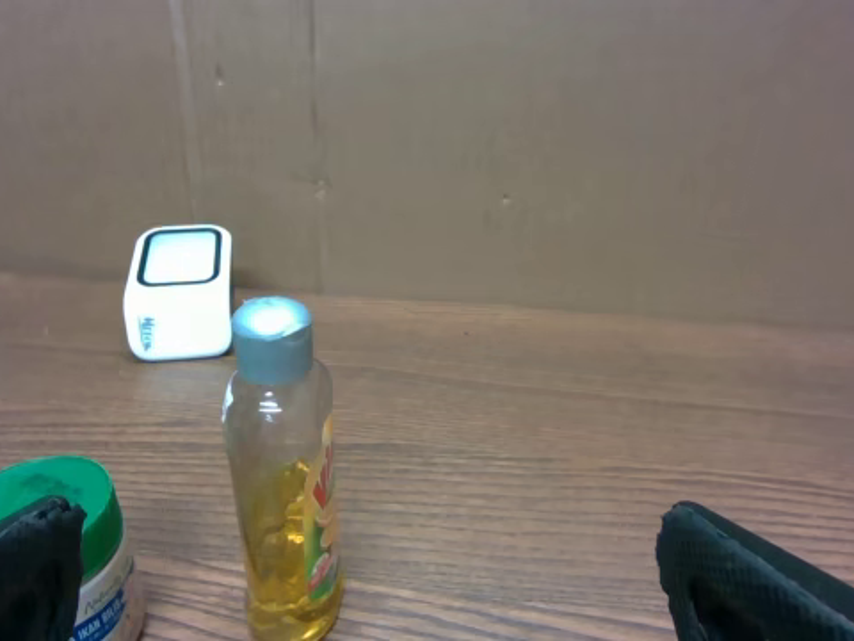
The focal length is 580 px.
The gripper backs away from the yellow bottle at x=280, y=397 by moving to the right.
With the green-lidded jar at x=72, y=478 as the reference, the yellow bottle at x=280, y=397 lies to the right in the picture.
